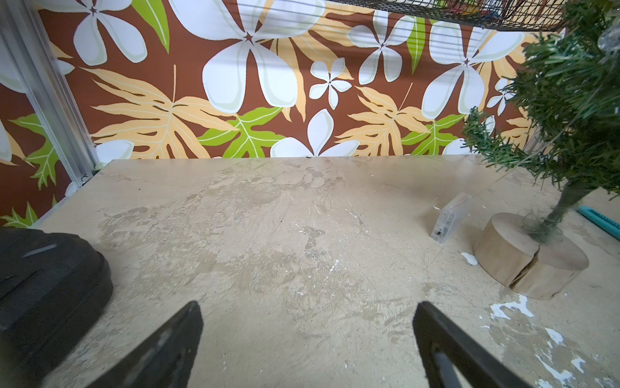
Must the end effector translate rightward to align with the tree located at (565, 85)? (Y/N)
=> Y
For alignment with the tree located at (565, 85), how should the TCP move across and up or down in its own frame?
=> You'd move 21.4cm to the right and 8.0cm up.
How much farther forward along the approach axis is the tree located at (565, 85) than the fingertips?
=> 13.6cm from the fingertips.
